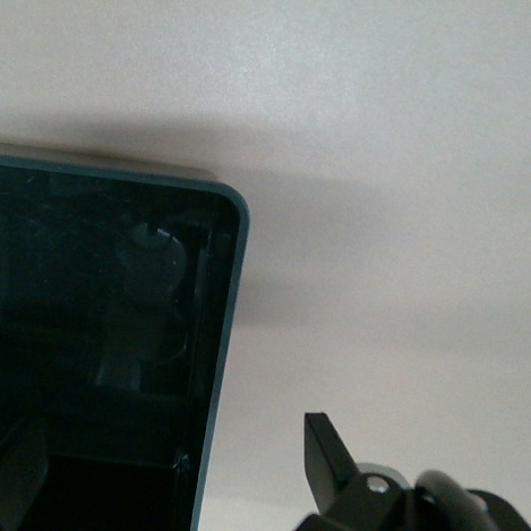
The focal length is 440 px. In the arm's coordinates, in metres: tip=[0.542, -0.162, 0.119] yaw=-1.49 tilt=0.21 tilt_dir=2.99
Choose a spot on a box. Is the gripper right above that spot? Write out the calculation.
Box: at (219, 362)
Spot straight below the gripper: (194, 297)
Error right in the picture ≈ 0.016 m
Error up in the picture ≈ 0.000 m
Picture right, in the arm's axes = (cos(yaw), sin(yaw)) = (cos(-1.49), sin(-1.49)) = (0.081, -0.997)
Picture up, in the arm's axes = (-sin(yaw), cos(yaw)) = (0.997, 0.081)
Move = error right × picture right + error up × picture up = 0.016 × (0.081, -0.997) + 0.000 × (0.997, 0.081) = (0.001, -0.016) m
Target = tip + move = (0.542, -0.162) + (0.001, -0.016) = (0.543, -0.178) m
Length of the move = √(0.001² + (-0.016)²) = 0.016 m
Lined up (within 0.02 m)? 0.016 < 0.02, so yes
